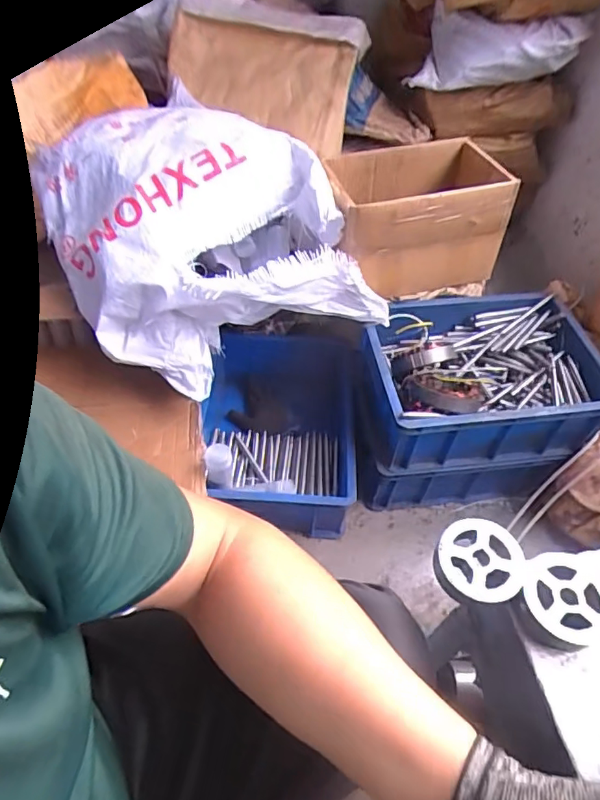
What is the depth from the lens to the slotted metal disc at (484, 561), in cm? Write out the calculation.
Opposite edges: (432, 561), (526, 561)
Actual size across the line of sight: about 8.8 cm
Size in the image = 526 - 432 = 94 px
Focal length: about 520 px
Depth = focal length * actual size / size in the image = 520 * 8.8 / 94 = 48.7 cm
